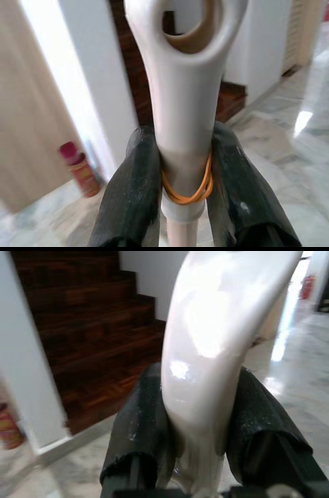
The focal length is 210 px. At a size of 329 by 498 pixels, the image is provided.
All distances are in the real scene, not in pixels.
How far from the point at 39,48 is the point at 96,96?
41.8cm

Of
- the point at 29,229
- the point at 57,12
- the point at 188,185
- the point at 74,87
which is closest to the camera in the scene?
the point at 188,185

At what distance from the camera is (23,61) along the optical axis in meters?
0.884

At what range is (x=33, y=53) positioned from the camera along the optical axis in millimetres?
897

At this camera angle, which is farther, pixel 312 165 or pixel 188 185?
pixel 312 165

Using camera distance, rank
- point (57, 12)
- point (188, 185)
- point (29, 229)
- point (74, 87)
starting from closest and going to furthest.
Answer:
point (188, 185) → point (57, 12) → point (74, 87) → point (29, 229)

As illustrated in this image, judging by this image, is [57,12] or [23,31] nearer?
[57,12]

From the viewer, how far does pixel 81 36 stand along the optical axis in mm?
614

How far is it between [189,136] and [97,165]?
1102 mm

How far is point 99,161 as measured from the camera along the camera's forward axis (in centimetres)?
102.1

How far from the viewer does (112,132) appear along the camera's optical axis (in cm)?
81.3

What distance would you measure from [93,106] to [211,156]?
2.425 feet

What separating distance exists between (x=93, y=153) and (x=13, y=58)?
0.521 metres

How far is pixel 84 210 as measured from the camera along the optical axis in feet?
3.382

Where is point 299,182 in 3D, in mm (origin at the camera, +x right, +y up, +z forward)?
(627, -282, 981)

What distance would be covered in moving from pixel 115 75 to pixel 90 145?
0.416m

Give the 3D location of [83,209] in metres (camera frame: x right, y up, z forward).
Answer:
(-0.411, -0.430, 1.035)

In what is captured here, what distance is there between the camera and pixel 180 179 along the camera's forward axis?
7.8 centimetres

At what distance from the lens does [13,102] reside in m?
0.908

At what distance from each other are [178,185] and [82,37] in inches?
25.78

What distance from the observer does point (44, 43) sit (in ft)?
2.699

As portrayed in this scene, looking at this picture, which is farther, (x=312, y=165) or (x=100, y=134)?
(x=312, y=165)

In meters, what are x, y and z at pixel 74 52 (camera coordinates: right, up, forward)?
(-0.280, 0.216, 0.638)
